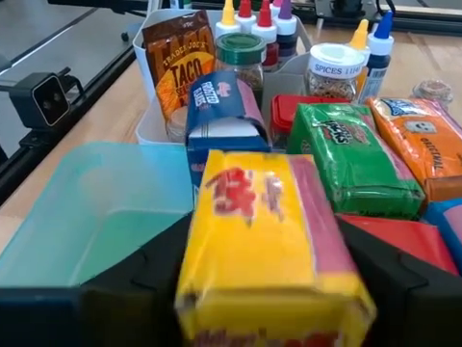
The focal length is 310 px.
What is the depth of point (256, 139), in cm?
12.1
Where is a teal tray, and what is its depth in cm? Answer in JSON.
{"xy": [90, 222], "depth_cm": 24.7}
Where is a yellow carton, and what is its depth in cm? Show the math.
Location: (273, 240)
Edges: (186, 248), (346, 248)
Apparent size = 346 - 186 = 160 px
True size ~ 3.6 cm
Distance from the camera = focal length * true size / apparent size = 310 * 3.6 / 160 = 7.0 cm
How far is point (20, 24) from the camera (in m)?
2.818
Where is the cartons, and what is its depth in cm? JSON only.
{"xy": [348, 153], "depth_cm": 13.5}
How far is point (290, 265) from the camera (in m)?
0.063
